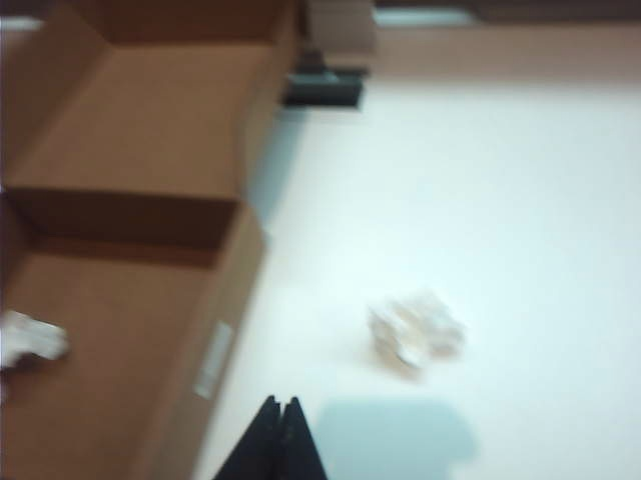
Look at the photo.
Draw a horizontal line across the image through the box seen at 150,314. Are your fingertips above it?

no

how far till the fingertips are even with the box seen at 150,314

18.1 centimetres

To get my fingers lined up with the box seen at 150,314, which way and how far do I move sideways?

left 11.8 centimetres

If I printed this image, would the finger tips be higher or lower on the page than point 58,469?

higher

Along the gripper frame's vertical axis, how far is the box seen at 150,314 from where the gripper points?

down 13.2 centimetres

